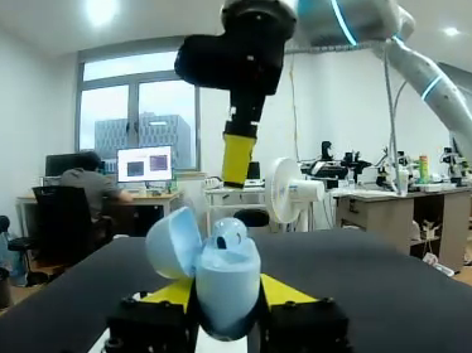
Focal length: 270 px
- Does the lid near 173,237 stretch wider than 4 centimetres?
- nope
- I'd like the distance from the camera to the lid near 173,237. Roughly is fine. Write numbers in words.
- ten centimetres
